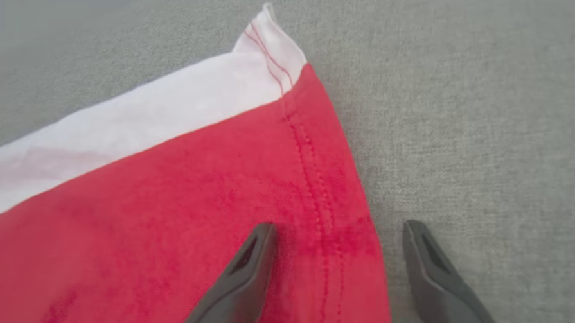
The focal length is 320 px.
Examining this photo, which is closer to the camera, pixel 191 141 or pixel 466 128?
pixel 466 128

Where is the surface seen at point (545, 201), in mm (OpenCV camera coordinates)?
(78, 12, 85)

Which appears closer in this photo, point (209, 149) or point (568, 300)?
point (568, 300)

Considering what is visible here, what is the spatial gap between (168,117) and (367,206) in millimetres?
97

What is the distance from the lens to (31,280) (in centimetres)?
13.5

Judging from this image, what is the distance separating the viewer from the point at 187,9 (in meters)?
0.23

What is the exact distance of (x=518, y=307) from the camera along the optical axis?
7.5 centimetres

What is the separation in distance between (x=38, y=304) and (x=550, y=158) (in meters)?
0.19

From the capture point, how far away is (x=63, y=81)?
0.787ft

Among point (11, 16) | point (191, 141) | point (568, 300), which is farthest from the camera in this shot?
point (11, 16)

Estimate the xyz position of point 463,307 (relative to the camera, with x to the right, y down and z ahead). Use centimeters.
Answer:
(3.9, 3.2, 6.4)

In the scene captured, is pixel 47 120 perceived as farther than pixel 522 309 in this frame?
Yes

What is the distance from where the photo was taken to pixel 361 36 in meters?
0.15

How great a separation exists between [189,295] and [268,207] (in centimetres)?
3.8

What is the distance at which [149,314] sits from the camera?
10.8cm

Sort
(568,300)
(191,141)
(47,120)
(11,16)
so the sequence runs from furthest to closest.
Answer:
1. (11,16)
2. (47,120)
3. (191,141)
4. (568,300)

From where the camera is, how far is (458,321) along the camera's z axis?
62 mm

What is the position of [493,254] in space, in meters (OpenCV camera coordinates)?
(0.060, 0.027, 0.084)

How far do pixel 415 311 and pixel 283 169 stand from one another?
63 mm

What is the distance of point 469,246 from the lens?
88mm

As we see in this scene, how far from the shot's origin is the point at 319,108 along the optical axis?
0.12 metres

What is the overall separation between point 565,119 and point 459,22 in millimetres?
64

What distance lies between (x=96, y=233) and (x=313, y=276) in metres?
0.09
